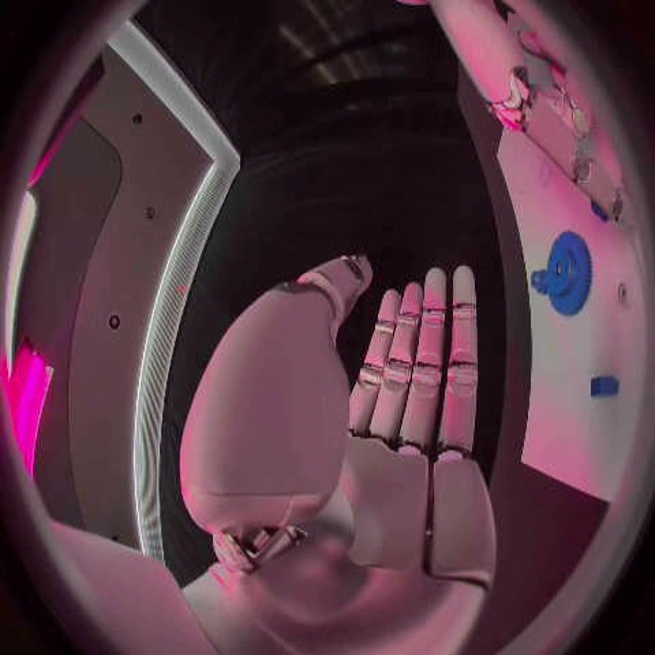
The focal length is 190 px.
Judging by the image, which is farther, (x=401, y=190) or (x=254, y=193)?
(x=254, y=193)

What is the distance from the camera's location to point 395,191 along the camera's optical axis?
0.629 meters

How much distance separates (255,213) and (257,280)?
1.313 ft

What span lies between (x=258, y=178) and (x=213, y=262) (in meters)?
0.555

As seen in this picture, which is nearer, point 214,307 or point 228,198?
point 214,307

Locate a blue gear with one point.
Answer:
[566,270]

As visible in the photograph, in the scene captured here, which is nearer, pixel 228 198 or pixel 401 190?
pixel 401 190

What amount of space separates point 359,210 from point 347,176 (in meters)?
0.200

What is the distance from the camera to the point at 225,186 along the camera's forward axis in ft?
4.097

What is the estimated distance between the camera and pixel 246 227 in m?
0.948

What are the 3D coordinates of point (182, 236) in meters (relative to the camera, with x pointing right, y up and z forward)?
(-1.107, 0.542, 1.044)

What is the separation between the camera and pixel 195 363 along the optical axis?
86.2cm

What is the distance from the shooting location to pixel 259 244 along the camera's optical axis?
853mm

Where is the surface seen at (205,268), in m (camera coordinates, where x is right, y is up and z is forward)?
(-0.843, 0.321, 1.047)

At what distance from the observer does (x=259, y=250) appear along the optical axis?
33.15 inches

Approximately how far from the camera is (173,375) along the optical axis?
94.8cm

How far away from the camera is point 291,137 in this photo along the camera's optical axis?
3.430 feet

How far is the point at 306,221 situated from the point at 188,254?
3.248 ft
